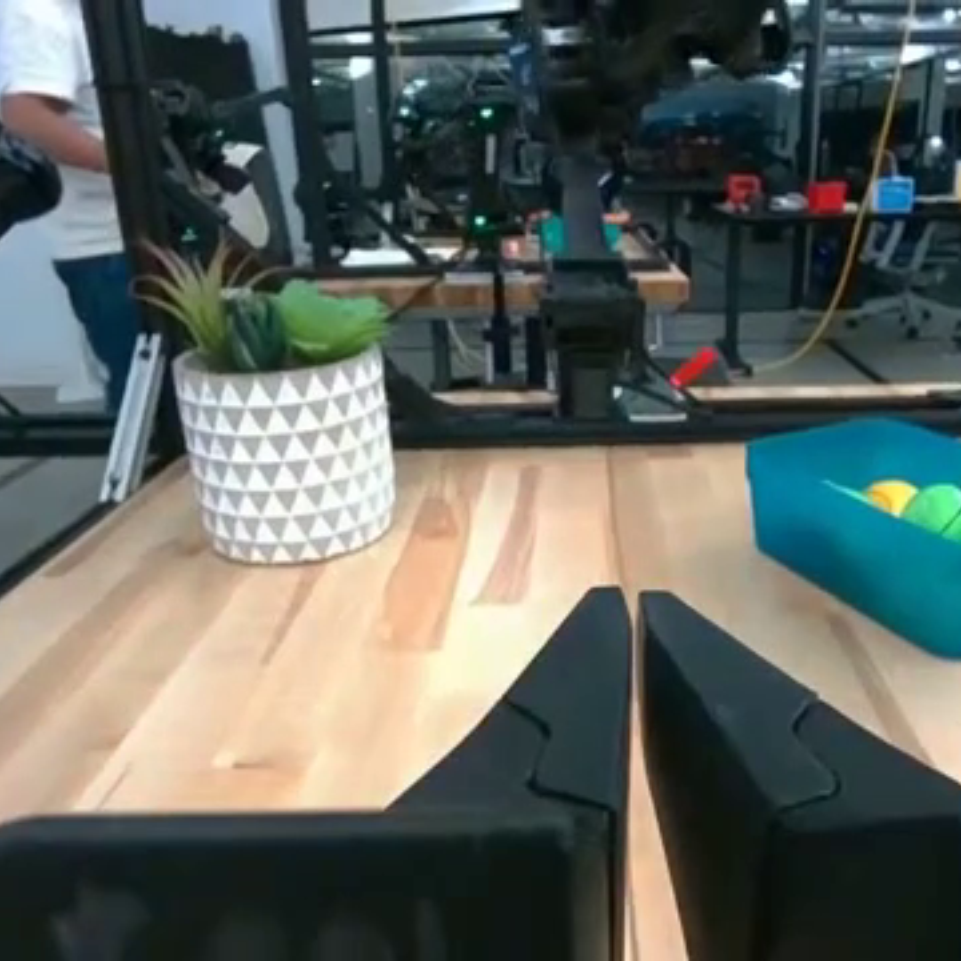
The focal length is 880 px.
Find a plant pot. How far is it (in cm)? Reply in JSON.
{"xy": [292, 465], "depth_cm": 52.9}
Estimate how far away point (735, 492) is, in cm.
65.4
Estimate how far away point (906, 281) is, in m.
5.101
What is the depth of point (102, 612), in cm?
49.7
